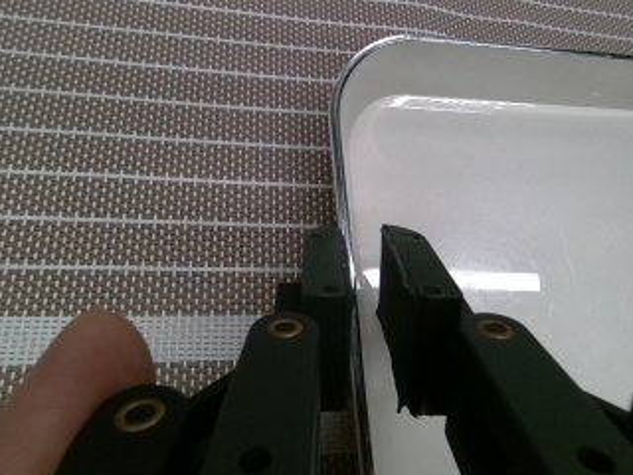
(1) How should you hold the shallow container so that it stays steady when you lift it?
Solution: Grip the rim firmly, keep it level
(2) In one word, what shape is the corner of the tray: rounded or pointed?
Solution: Rounded
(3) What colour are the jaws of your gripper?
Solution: The gripper's jaws are black.
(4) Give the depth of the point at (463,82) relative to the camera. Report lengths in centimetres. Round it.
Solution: about 13 cm
